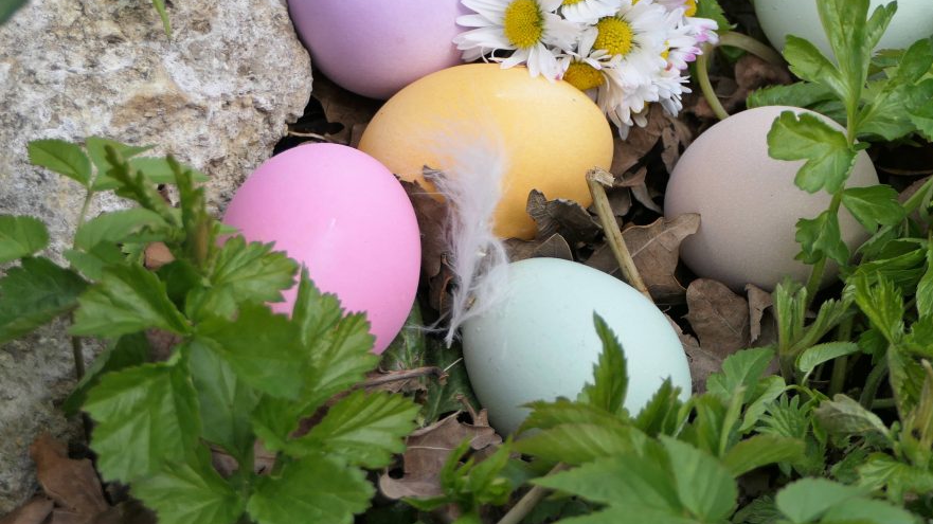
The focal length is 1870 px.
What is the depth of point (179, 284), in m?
0.347
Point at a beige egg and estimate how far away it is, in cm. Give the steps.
Position in the image: (751, 203)
Opposite edges: (693, 143), (827, 272)
Span in pixels = √((827 - 693)² + (272 - 143)²) = 186 px
True span ≈ 4.3 cm
Depth = focal length × true span / span in pixels = 1870 × 4.3 / 186 = 43.2 cm
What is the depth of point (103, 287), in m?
0.338
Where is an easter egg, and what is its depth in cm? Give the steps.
Position in the image: (498, 125)
Opposite edges: (374, 118), (612, 152)
Span in pixels = √((612 - 374)² + (152 - 118)²) = 240 px
True span ≈ 5.6 cm
Depth = focal length × true span / span in pixels = 1870 × 5.6 / 240 = 43.6 cm
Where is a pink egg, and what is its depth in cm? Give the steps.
Position in the image: (338, 228)
Opposite edges: (265, 162), (412, 299)
Span in pixels = √((412 - 265)² + (299 - 162)²) = 201 px
True span ≈ 4.3 cm
Depth = focal length × true span / span in pixels = 1870 × 4.3 / 201 = 40.0 cm
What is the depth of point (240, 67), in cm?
43.3
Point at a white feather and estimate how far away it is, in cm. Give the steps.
Position in the image: (471, 229)
Opposite edges: (449, 343), (471, 140)
Span in pixels = √((471 - 449)² + (343 - 140)²) = 204 px
True span ≈ 4.6 cm
Depth = focal length × true span / span in pixels = 1870 × 4.6 / 204 = 42.2 cm
